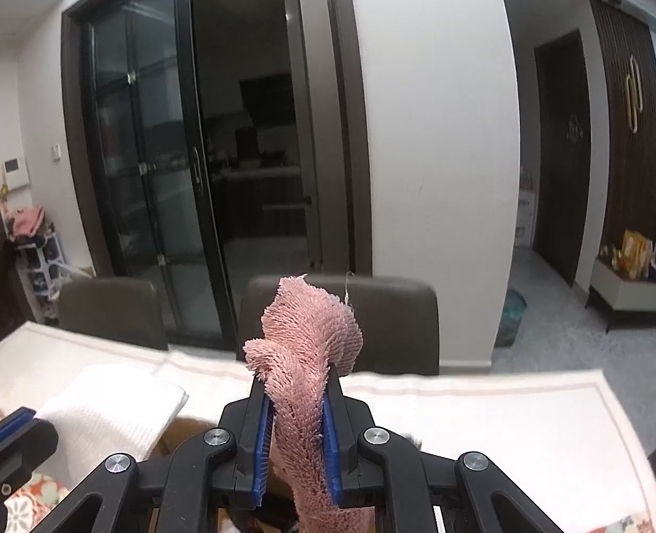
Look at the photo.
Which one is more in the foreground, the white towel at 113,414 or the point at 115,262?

The white towel at 113,414.

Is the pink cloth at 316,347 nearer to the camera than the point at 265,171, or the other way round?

The pink cloth at 316,347.

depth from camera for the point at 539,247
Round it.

2.9 metres.

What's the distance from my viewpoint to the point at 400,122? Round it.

1.1 metres.

